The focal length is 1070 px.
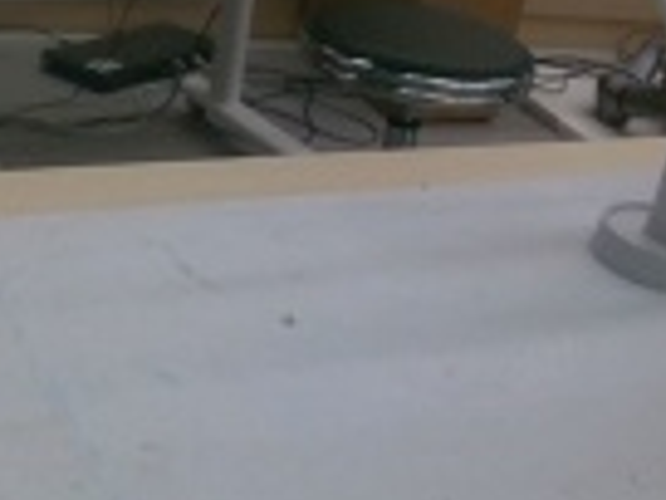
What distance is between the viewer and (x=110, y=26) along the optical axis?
8.214 feet

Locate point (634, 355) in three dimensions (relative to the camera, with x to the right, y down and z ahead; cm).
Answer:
(11.2, 4.0, 39.6)

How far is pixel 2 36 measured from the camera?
8.177 feet

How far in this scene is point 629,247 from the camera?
17.71 inches

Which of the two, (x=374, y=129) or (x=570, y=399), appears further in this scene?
(x=374, y=129)

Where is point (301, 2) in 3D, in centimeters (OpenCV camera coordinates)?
(-8.3, -63.0, 279.2)

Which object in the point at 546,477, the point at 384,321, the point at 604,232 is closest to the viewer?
the point at 546,477

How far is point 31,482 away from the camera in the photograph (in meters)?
0.280

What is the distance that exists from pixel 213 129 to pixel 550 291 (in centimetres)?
183.6

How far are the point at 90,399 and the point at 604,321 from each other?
0.205m

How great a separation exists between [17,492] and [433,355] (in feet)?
0.509

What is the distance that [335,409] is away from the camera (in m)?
0.332

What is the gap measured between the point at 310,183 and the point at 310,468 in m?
0.237

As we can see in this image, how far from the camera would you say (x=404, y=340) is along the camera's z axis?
377 mm

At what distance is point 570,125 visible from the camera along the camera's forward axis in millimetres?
2571

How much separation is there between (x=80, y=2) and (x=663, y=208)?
7.150 feet

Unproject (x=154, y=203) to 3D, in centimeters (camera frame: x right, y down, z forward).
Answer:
(-7.3, -1.8, 43.8)

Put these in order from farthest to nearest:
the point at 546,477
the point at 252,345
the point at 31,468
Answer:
the point at 252,345
the point at 546,477
the point at 31,468

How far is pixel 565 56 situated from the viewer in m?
3.174

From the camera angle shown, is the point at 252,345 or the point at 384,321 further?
the point at 384,321

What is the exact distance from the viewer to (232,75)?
216.5cm

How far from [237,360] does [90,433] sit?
6.1 centimetres

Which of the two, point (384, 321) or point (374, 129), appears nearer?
point (384, 321)
